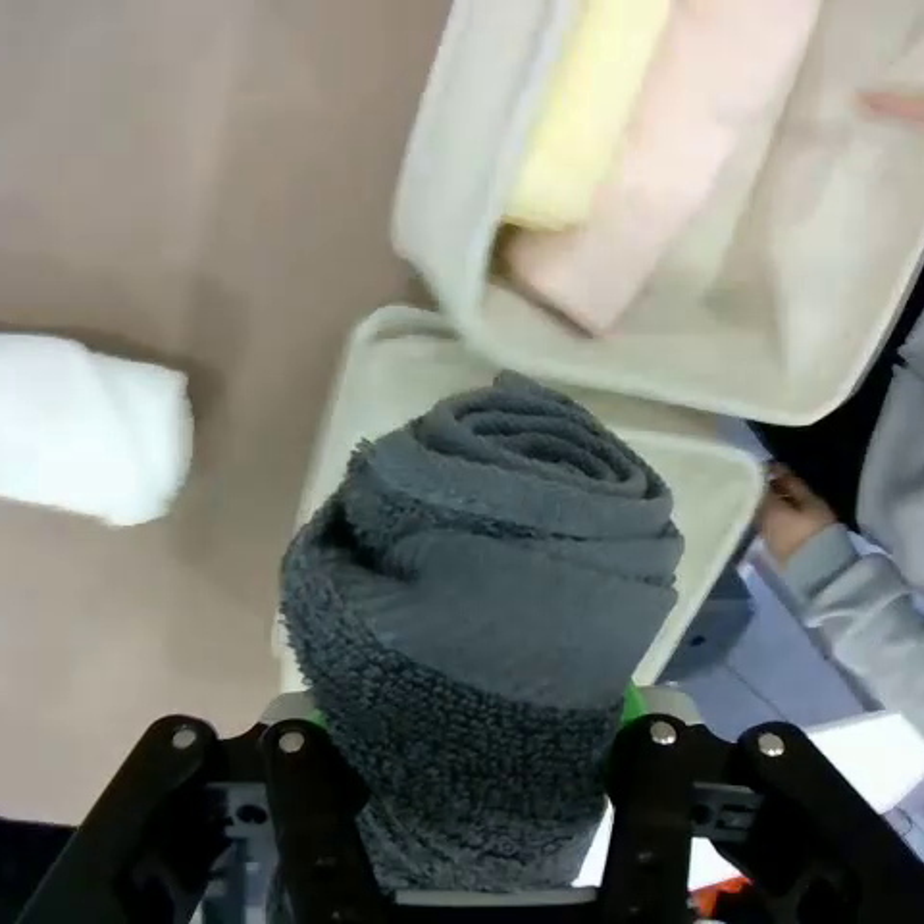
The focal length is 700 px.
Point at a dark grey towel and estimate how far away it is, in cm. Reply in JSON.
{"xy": [476, 591], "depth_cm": 10.1}
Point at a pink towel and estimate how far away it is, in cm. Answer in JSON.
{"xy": [728, 56], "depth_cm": 27.5}
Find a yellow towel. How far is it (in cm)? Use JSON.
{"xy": [613, 39], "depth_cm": 25.8}
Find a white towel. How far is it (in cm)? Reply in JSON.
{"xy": [27, 418], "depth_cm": 27.9}
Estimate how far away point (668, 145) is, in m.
0.296
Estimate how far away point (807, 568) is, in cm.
55.5
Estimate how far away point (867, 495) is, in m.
0.519
